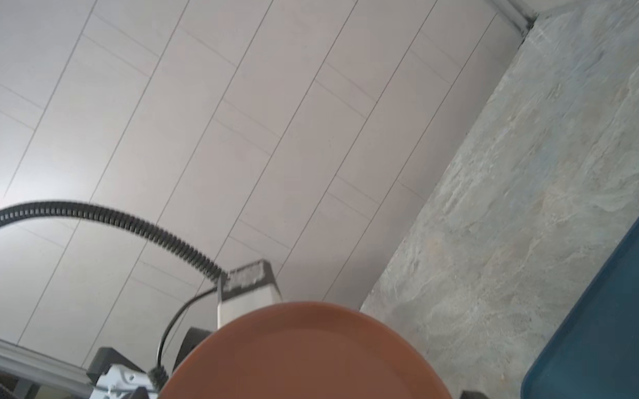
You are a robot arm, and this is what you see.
(1) Which has the lower depth value, pixel 93,332 or pixel 93,0? Reply in plain English.
Solution: Pixel 93,0, I think.
(2) What's the depth to pixel 113,266? (Unit: cm) Reply in plain English.
Solution: It's roughly 65.8 centimetres from the lens.
(3) Say the depth of pixel 353,255. (Unit: cm) Reply in plain English.
Solution: Pixel 353,255 sits about 76.9 centimetres away.
